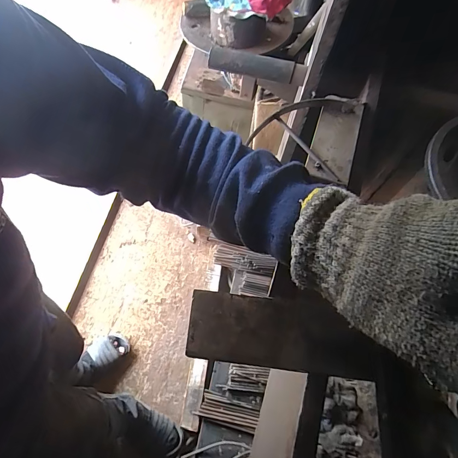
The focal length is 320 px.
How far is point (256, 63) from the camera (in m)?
0.49
